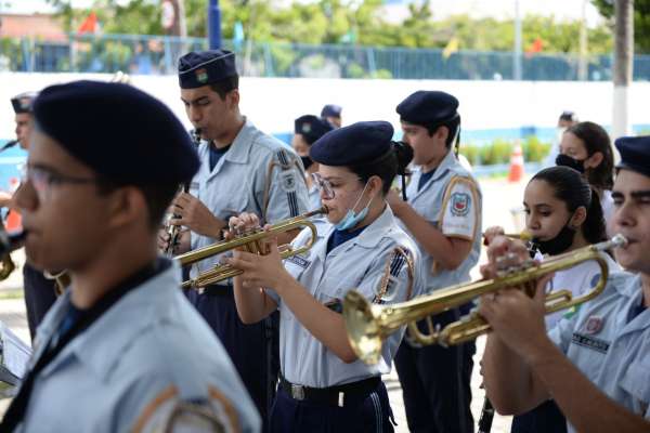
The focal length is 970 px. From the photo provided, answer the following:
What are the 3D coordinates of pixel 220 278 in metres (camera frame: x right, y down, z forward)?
(-0.44, 0.26, 4.05)

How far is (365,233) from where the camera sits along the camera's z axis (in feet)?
12.0

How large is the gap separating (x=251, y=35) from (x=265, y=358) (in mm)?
40796

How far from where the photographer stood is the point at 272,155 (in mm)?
4781

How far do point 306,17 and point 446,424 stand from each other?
165 feet

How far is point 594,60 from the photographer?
28438 mm

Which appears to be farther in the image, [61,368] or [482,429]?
[482,429]

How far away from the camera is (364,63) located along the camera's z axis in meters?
24.2

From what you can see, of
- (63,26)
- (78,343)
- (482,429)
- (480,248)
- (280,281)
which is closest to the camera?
(78,343)

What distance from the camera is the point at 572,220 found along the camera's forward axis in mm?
3861

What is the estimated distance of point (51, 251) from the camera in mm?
1809

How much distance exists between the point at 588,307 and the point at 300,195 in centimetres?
215

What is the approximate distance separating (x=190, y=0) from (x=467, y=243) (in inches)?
1445

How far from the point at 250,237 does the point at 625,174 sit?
1.49 m

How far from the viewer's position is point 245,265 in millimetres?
3422

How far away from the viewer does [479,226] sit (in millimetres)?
5211

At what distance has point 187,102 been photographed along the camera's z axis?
4.84m

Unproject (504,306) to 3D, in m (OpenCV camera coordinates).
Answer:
(0.45, 0.23, 2.42)

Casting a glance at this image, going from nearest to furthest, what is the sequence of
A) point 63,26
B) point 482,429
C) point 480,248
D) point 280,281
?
point 280,281 → point 482,429 → point 480,248 → point 63,26

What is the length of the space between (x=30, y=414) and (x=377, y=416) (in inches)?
78.3

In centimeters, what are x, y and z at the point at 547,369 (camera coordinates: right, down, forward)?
(57, 39, 247)

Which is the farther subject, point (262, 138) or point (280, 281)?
point (262, 138)
